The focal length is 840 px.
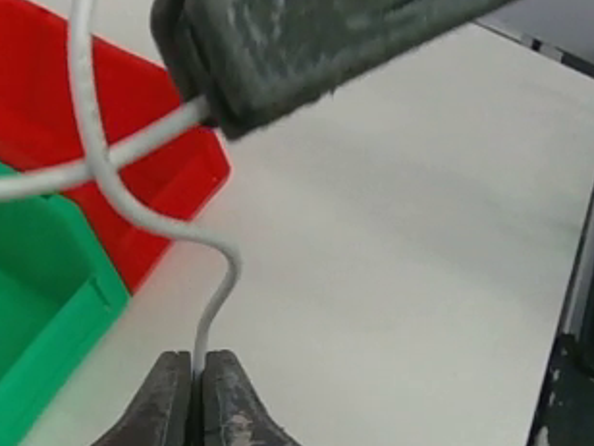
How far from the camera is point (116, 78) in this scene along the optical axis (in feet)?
1.66

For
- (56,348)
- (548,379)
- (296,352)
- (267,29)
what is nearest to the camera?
(267,29)

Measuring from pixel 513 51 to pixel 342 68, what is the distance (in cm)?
71.9

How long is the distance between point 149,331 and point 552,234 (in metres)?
0.31

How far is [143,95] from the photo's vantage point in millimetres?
507

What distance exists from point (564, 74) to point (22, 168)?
0.51 m

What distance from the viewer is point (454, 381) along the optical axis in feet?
1.67

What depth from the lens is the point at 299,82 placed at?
0.239 feet

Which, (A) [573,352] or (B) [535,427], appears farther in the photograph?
(A) [573,352]

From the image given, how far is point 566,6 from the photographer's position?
0.82 metres

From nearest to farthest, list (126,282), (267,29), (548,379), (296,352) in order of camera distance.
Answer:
(267,29) → (126,282) → (296,352) → (548,379)

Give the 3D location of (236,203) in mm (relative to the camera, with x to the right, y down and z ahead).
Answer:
(-42, -12, 554)

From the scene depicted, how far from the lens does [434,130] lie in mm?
658

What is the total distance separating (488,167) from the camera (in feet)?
2.12

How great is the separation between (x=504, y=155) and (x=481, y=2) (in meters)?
0.60

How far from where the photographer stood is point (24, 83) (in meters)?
0.54

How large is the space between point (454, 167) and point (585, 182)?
0.11 metres

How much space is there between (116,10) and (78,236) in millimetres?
292

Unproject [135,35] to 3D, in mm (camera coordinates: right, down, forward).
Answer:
(-124, -143, 634)

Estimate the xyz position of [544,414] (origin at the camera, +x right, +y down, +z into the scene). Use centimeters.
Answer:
(14.8, 11.6, 51.5)

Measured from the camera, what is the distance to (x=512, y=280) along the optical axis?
576mm
